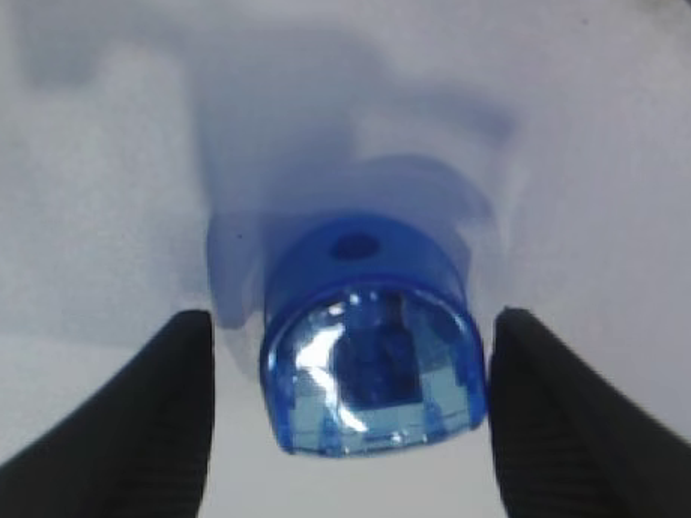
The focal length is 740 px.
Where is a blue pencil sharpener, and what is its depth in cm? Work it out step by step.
Location: (373, 362)
Endpoints: (344, 220), (388, 451)
Apparent size = √((388 − 344)² + (451 − 220)²) = 235 px
True size ≈ 4.0 cm
Depth = focal length × true size / apparent size = 740 × 4.0 / 235 = 12.6 cm
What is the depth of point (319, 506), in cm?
15.2
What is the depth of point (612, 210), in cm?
12.3
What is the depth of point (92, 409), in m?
0.09
